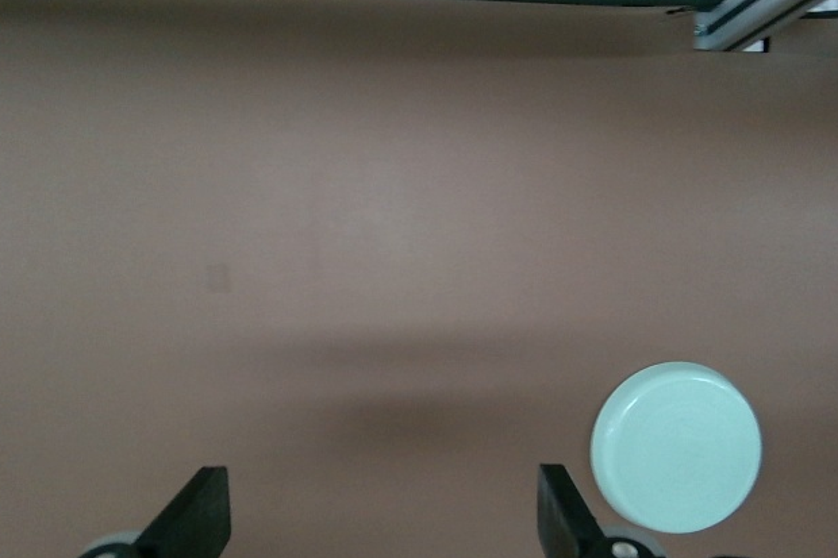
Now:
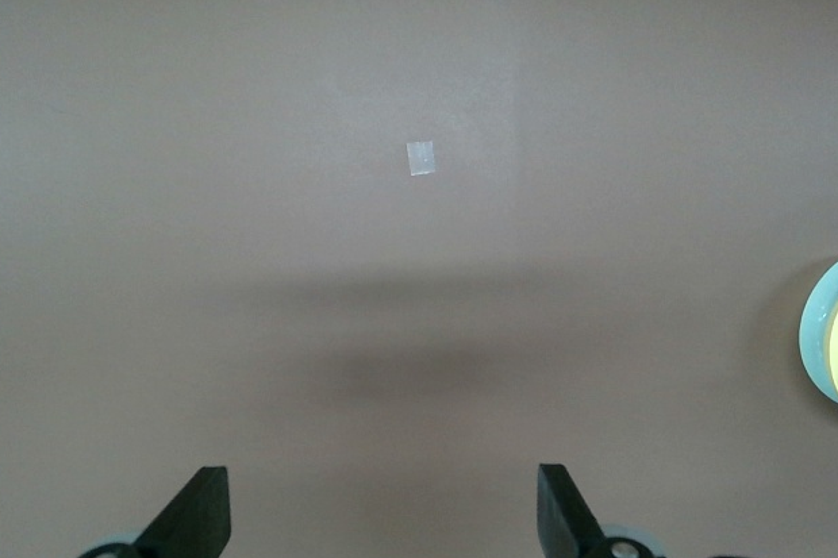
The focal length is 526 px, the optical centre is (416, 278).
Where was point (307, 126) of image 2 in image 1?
[102, 250]
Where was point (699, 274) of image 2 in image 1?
[482, 398]
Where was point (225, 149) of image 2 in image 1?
[19, 269]
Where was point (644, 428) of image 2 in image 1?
[436, 552]
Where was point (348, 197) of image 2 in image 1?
[139, 318]
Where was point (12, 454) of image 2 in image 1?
out of view
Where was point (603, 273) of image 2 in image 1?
[389, 395]
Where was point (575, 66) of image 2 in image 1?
[356, 202]
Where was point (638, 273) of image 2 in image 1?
[423, 396]
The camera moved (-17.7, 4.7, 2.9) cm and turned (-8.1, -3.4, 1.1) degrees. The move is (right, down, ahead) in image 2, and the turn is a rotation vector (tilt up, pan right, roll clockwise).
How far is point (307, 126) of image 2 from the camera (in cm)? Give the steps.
Match in image 1: (102, 250)
Lens distortion: small
With the camera's turn undone = (102, 250) rotated by (8.1, 3.4, -1.1) degrees = (137, 182)
Shift in x = 137 - 307 = -170 px
Pixels from centre = 137 - 416 = -279 px
Depth = (focal length * move right - pixels from centre * move ahead) / shift = (526 * (-17.7) - (-279) * 2.9) / (-170) = (-9310.2 - (-809.1)) / (-170) = -8501.1 / (-170) = 50.0 cm
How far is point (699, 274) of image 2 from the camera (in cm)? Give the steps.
Match in image 1: (482, 398)
Lens distortion: small
With the camera's turn undone = (482, 398) rotated by (8.1, 3.4, -1.1) degrees = (514, 321)
Shift in x = 514 - 699 = -185 px
Pixels from centre = 514 - 416 = 98 px
Depth = (focal length * move right - pixels from centre * move ahead) / shift = (526 * (-17.7) - 98 * 2.9) / (-185) = (-9310.2 - 284.2) / (-185) = -9594.4 / (-185) = 51.9 cm
